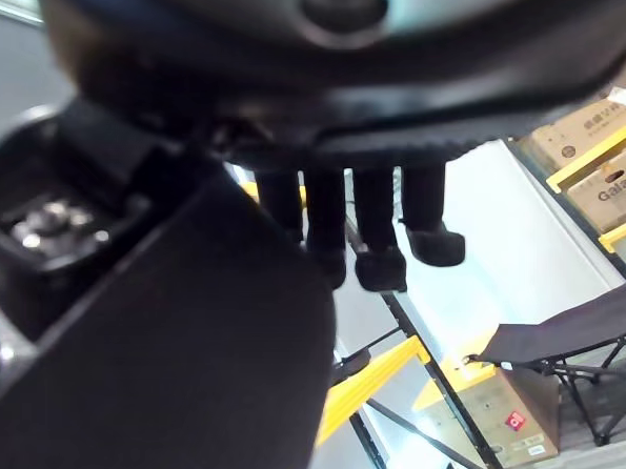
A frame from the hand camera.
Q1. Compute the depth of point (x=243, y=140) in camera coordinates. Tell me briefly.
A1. It's roughly 0.062 m from the lens.

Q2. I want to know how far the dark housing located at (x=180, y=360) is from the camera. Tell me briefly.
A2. It's about 0.054 m away.

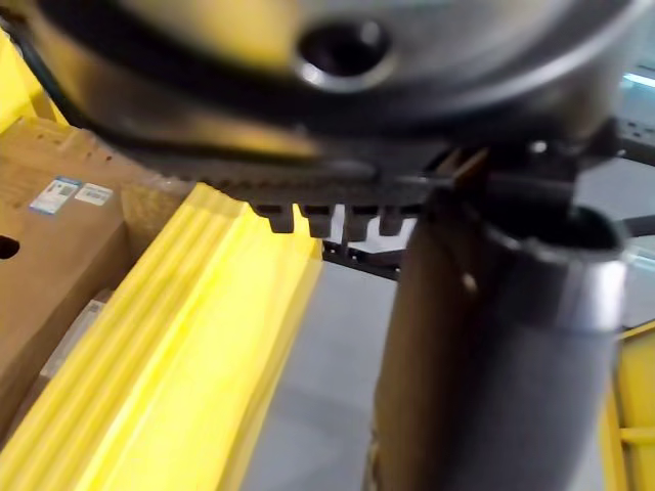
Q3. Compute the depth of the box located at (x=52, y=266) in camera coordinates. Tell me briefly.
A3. It's roughly 0.391 m from the lens.

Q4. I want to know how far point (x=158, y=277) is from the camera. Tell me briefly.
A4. It's about 0.201 m away.

